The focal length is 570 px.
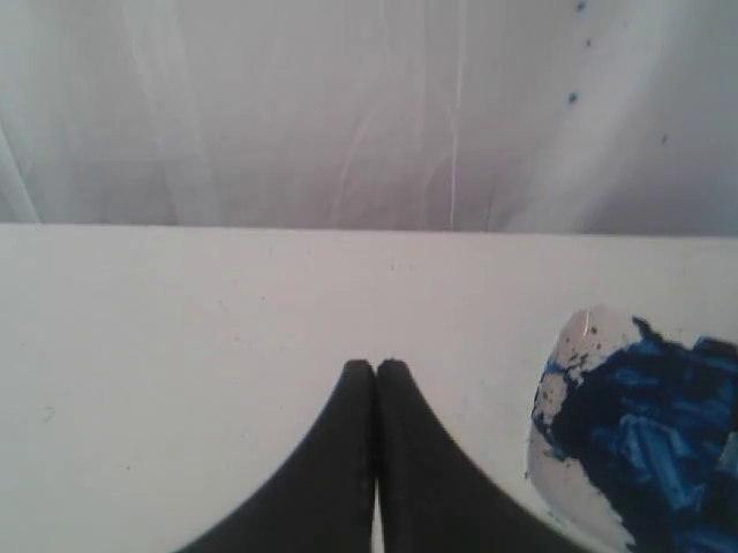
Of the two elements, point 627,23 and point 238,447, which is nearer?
point 238,447

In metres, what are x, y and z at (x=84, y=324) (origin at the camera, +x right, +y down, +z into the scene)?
(-0.258, 0.067, 0.523)

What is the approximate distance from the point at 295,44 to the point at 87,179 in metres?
0.334

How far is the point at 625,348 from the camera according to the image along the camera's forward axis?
48.2cm

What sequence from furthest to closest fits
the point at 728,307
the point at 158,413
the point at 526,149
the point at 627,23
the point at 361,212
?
the point at 361,212, the point at 526,149, the point at 627,23, the point at 728,307, the point at 158,413

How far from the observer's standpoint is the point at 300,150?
707 mm

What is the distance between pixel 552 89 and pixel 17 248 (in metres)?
0.627

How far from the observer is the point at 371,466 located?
85mm

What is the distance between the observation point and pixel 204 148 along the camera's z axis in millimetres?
711

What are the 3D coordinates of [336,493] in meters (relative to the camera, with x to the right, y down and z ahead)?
(-0.004, 0.030, 0.071)

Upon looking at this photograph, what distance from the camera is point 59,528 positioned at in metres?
0.348

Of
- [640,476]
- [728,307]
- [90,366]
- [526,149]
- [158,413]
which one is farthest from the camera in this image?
[526,149]

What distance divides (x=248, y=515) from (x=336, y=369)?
1.352ft

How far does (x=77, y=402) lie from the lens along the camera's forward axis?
1.440ft

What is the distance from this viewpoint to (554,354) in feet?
1.508

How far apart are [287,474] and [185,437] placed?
370 mm

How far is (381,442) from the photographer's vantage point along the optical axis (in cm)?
9.0

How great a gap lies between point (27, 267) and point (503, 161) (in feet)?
1.806

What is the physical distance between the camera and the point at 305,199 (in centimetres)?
75.0

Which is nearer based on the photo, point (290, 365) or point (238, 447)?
point (238, 447)

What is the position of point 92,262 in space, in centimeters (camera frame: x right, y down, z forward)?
(-29.5, 1.2, 61.4)

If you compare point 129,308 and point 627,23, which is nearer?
point 129,308

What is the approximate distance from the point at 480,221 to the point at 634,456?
407 millimetres
